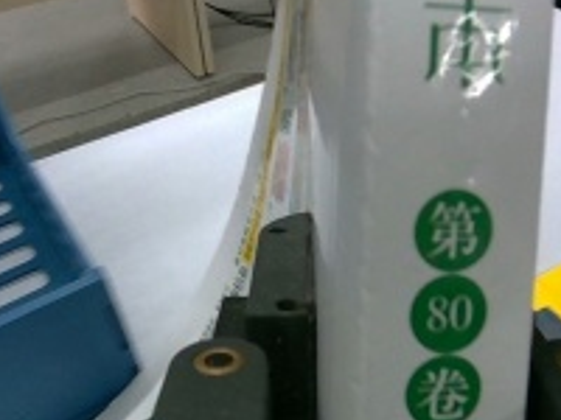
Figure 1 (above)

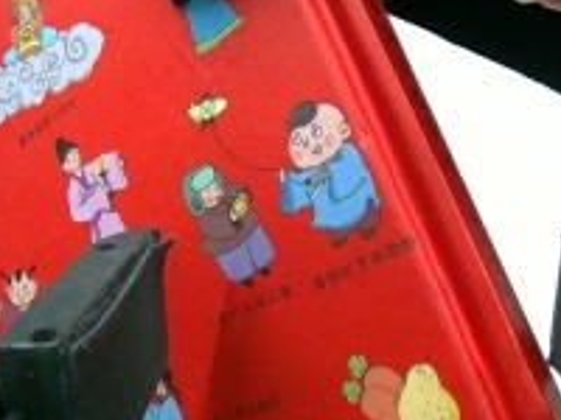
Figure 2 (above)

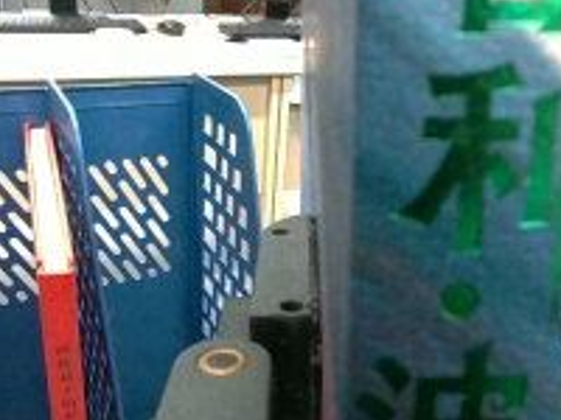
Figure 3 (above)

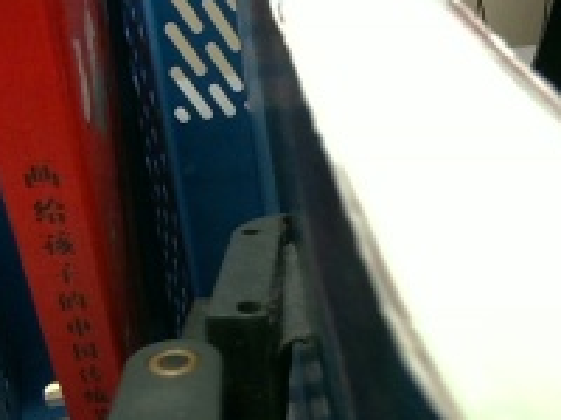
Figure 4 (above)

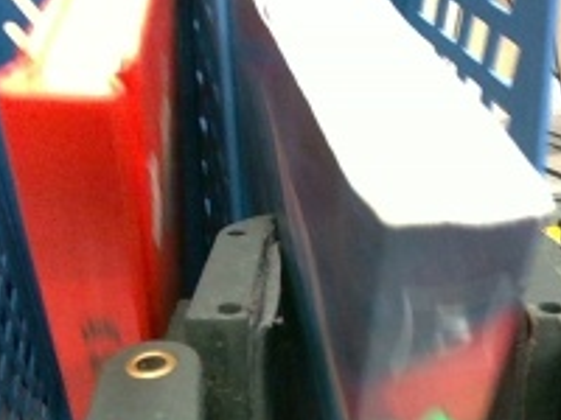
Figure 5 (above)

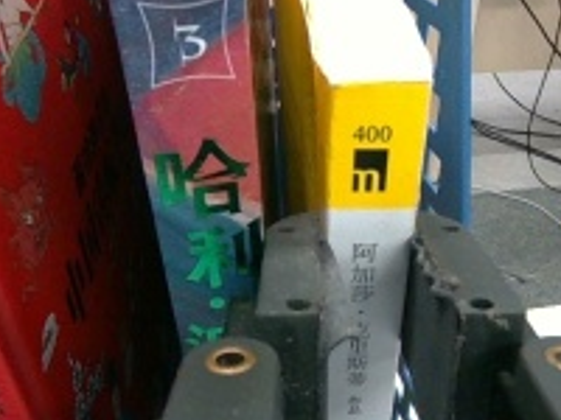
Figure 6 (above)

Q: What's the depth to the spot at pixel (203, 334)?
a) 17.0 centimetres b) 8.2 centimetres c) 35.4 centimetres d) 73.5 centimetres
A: b
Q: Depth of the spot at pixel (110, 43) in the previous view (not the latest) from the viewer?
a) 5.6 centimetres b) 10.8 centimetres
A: a
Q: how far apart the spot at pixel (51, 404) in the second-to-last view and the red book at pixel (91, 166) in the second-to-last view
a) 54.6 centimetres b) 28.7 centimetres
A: b
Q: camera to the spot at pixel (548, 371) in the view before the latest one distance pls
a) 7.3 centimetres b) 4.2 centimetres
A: a
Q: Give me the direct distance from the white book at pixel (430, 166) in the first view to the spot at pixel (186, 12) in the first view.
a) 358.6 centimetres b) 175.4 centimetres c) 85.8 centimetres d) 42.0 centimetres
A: b
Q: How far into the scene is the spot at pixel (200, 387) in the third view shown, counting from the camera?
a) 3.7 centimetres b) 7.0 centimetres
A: b
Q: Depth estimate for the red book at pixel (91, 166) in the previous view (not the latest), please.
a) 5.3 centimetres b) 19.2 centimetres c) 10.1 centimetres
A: a
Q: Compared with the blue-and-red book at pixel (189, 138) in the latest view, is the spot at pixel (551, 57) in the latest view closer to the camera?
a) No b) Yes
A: a
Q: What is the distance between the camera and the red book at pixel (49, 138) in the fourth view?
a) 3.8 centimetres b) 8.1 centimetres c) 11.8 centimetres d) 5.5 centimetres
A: b
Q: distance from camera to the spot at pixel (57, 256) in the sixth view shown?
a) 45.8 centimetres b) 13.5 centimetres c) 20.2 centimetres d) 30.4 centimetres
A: b
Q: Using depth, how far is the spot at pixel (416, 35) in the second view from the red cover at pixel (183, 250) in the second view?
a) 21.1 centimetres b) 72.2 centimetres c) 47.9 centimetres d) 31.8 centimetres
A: c
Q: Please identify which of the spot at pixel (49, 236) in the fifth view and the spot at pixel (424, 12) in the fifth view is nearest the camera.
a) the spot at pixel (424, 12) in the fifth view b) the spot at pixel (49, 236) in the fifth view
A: b
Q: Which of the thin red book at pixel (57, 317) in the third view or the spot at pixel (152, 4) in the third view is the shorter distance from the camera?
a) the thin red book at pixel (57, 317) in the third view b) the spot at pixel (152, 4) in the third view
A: a
